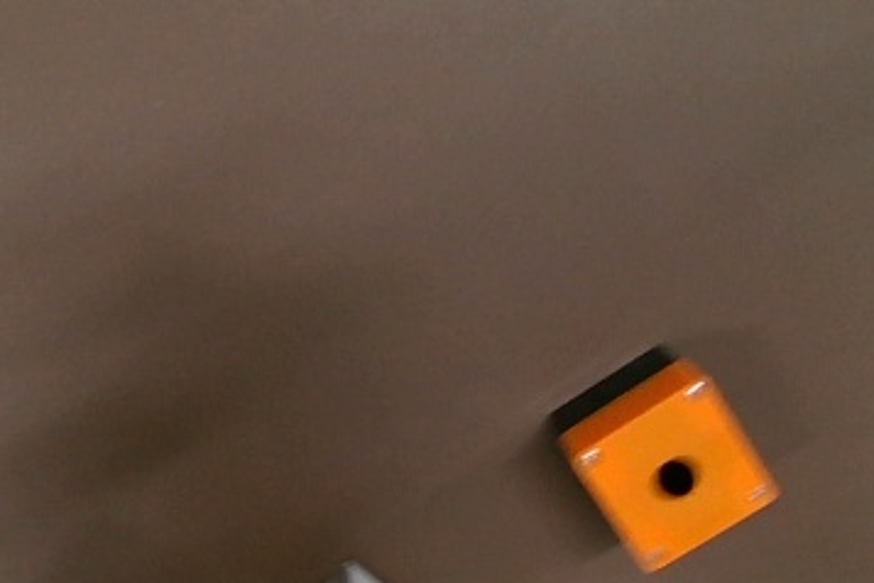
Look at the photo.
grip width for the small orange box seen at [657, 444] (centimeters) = 7.7
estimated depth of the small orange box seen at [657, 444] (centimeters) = 45.6
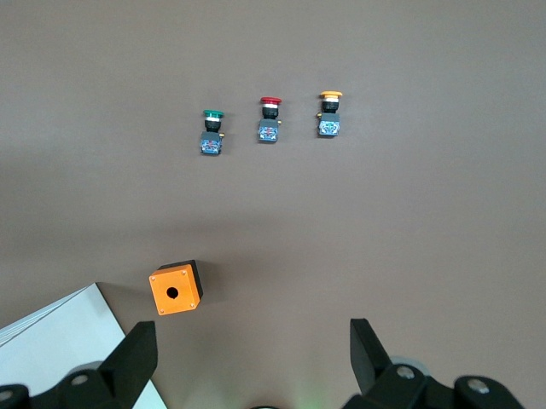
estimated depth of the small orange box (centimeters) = 61.3
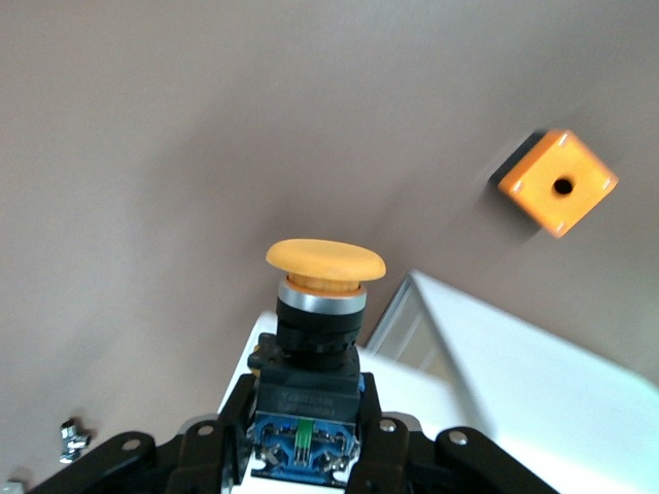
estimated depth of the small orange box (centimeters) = 38.8
